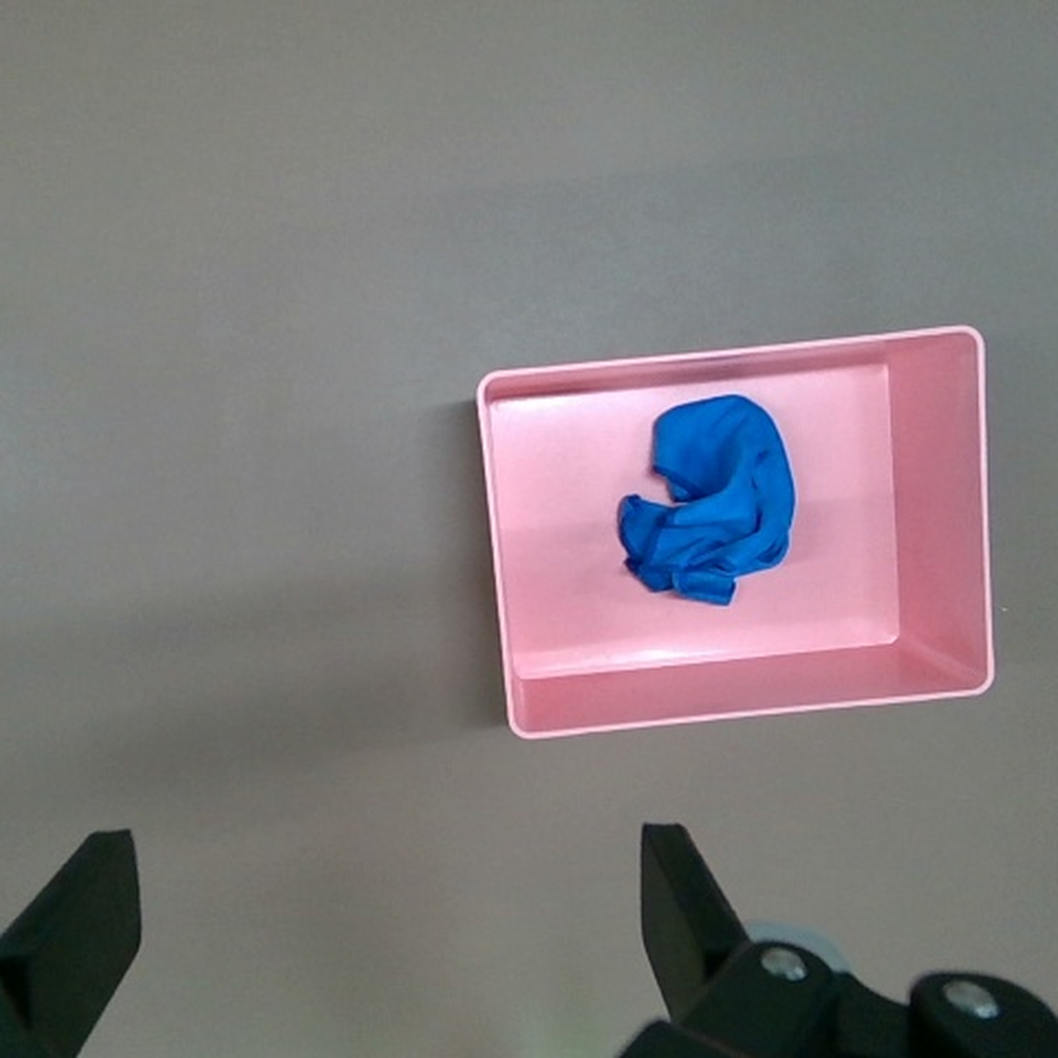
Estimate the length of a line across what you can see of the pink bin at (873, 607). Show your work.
True size ≈ 33.1 cm
Edge pixels: (495, 556), (987, 509)
Size in the image = sqrt((987 - 495)^2 + (556 - 509)^2) = 494 px
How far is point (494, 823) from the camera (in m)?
0.673
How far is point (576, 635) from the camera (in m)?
0.655
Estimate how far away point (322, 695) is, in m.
0.663
